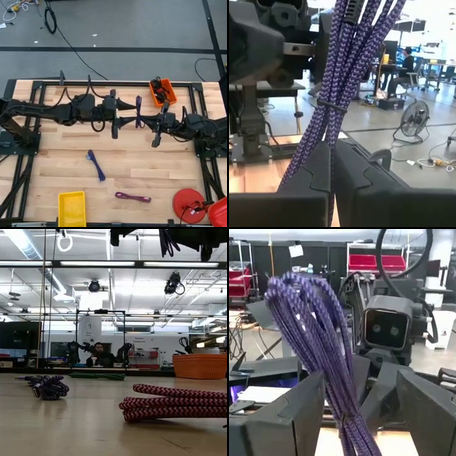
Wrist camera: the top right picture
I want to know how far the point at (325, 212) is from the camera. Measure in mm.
35 mm
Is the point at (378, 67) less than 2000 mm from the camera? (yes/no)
no
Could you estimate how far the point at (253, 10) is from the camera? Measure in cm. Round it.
14 cm
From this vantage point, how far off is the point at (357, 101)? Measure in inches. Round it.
205 in
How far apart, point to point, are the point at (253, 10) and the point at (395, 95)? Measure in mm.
4961 mm
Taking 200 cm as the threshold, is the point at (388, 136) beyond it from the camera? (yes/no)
yes
